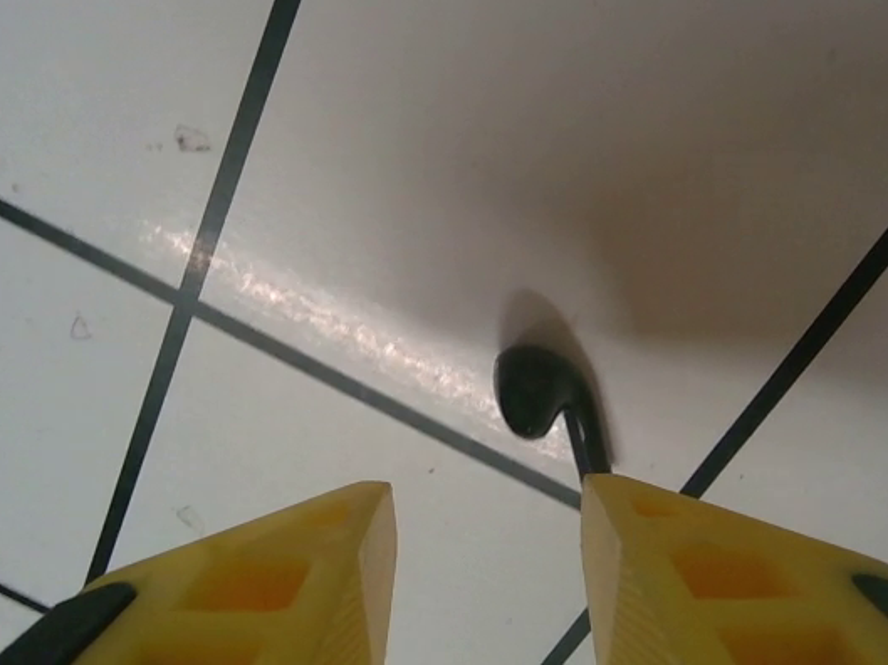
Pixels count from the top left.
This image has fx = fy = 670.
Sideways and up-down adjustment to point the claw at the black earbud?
1.0 centimeters right; 0.3 centimeters up

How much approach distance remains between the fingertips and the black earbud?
2.5 centimeters

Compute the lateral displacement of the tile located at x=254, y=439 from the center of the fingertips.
4.6 centimeters left

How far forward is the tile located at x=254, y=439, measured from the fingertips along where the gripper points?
3.6 centimeters

